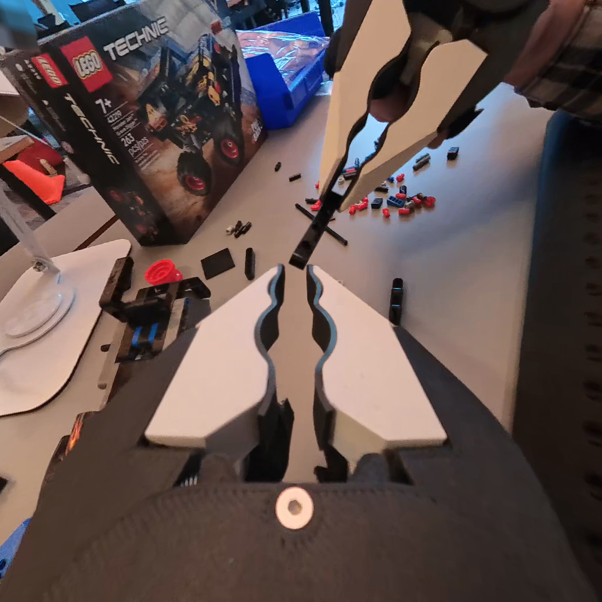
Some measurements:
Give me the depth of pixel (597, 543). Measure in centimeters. Somewhere near 11.5 cm.
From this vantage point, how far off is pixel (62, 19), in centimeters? I'd say 442.0 cm.
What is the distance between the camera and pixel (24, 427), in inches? 9.6 in.
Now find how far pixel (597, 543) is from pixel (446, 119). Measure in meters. Estimated: 0.195 m.
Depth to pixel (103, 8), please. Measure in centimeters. Roughly 236.1 cm.
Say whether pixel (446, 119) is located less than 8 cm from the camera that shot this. no
